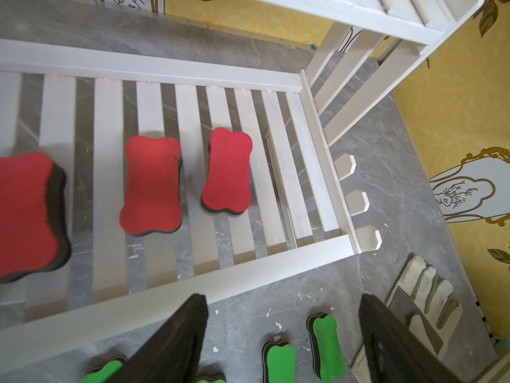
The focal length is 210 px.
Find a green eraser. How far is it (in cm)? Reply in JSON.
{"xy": [321, 325], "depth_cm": 30.0}
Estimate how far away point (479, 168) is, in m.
0.499
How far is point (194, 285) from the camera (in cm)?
15.4
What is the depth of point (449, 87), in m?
0.540
